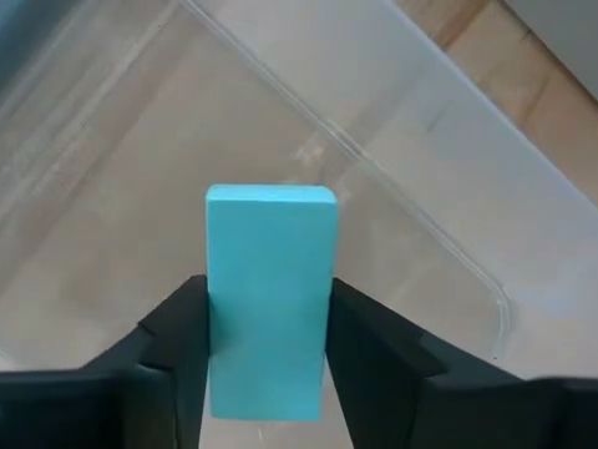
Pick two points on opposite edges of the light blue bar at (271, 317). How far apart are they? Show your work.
True size ~ 6.0 cm
Edge pixels: (271, 185), (271, 420)
Size in pixels = 420 - 185 = 235 px
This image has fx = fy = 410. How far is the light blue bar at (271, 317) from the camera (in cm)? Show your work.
Distance from the camera = focal length * true size / size in pixels = 410 * 6.0 / 235 = 10.5 cm
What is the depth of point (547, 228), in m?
0.133
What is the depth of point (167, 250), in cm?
12.4
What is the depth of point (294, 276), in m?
0.094
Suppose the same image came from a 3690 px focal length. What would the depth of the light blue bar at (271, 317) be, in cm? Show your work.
Distance from the camera = focal length * true size / size in pixels = 3690 * 6.0 / 235 = 94.2 cm
